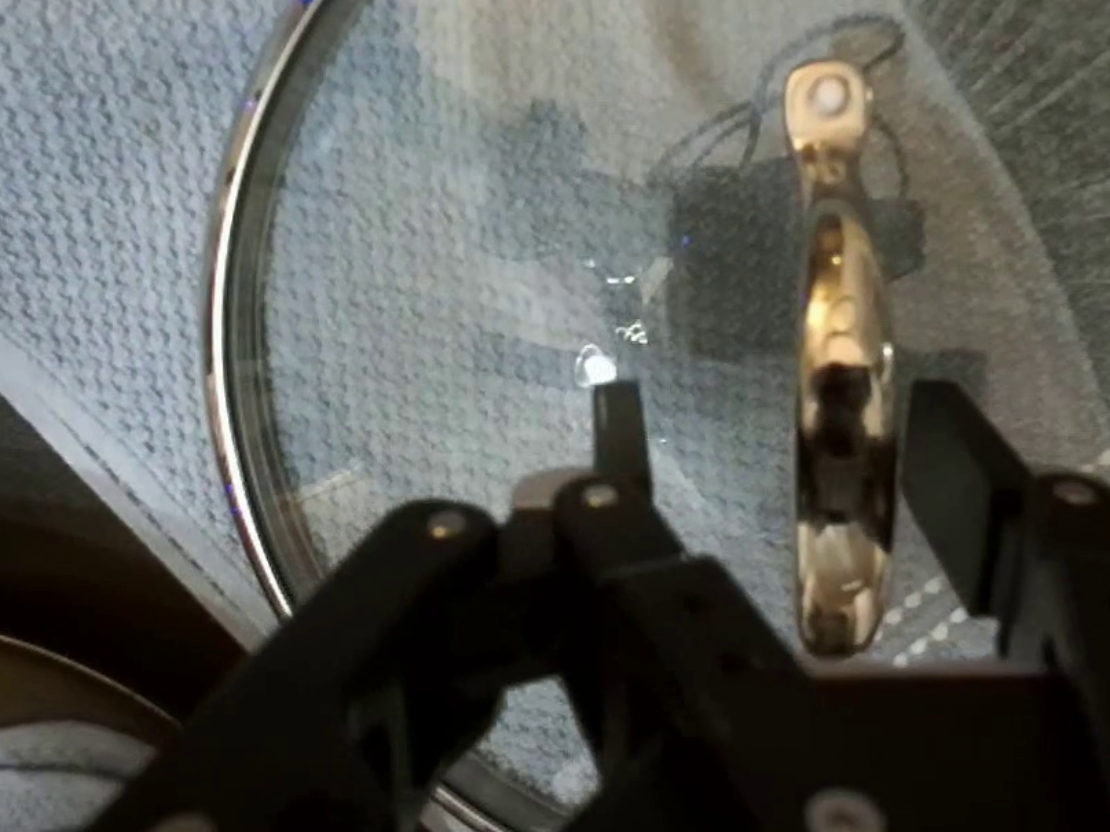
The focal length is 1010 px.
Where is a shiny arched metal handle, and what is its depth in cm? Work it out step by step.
Position in the image: (843, 349)
Edges: (799, 359), (893, 357)
Apparent size = sqrt((893 - 799)^2 + (359 - 357)^2) = 94 px
Actual size ≈ 1.4 cm
Depth = focal length * actual size / apparent size = 1010 * 1.4 / 94 = 15.0 cm
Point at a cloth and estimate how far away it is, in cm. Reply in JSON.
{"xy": [6, 787], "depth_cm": 21.2}
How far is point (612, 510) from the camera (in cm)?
12.2
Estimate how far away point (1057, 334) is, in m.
0.209
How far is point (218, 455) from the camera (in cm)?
22.2
